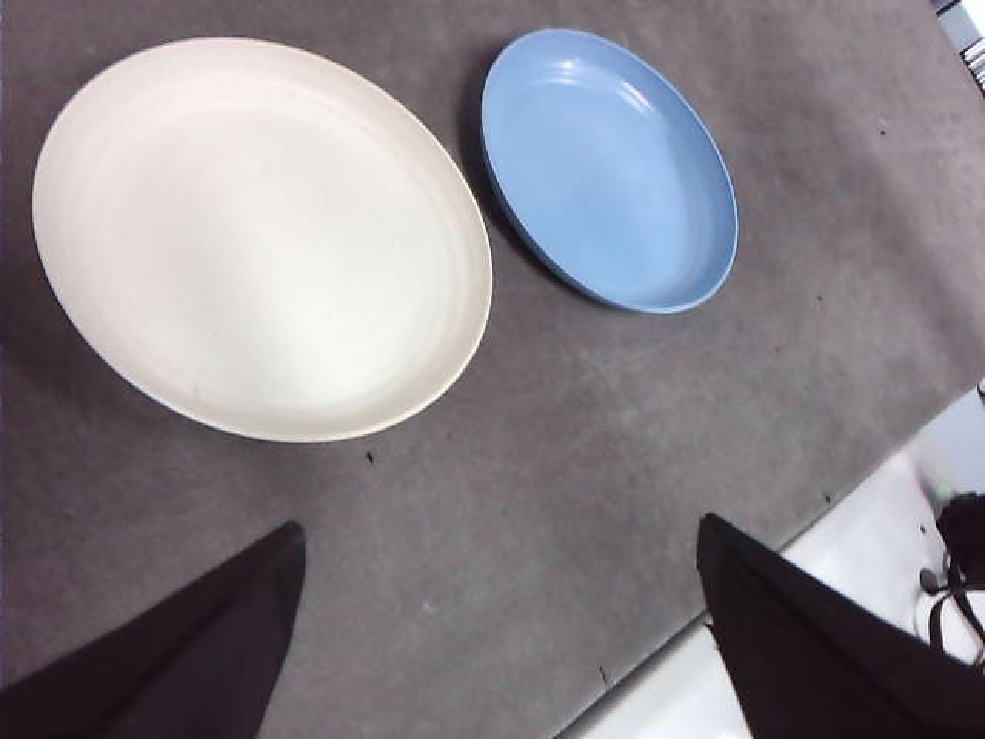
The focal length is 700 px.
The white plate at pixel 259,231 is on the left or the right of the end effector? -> left
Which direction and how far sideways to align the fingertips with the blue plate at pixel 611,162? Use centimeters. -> 7.2 cm right
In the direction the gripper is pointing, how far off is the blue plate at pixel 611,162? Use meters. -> 0.391 m
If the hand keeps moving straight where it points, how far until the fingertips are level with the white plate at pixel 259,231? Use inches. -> 9.1 in
